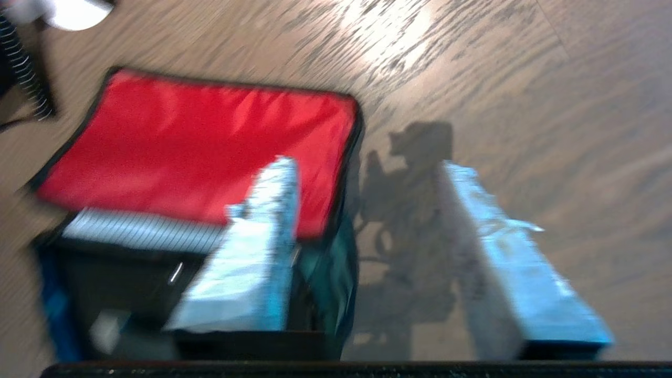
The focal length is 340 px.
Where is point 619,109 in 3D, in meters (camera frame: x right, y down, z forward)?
(0.289, -0.085, 0.340)

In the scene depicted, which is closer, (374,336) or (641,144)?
(641,144)

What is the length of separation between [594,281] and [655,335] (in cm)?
10.4

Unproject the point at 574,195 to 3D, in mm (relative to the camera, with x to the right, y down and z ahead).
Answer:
(264, 3, 371)

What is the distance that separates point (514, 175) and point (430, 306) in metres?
0.20

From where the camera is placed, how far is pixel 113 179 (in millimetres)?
337

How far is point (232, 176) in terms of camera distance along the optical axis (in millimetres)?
325

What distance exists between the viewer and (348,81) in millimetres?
378

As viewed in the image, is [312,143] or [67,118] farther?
[67,118]

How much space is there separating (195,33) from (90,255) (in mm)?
265

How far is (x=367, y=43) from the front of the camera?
36.3cm

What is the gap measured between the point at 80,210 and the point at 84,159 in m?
0.07

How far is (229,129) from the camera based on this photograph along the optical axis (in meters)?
0.38

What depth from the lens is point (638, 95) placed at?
33.4cm

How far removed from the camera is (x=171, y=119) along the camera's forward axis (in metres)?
0.39

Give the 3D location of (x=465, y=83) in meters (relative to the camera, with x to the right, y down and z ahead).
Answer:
(0.138, -0.116, 0.357)

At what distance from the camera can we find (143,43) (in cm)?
40.2

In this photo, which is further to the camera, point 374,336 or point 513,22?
point 374,336

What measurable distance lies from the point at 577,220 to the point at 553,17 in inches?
8.63

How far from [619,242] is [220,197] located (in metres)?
0.44

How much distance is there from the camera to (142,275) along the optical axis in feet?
1.07
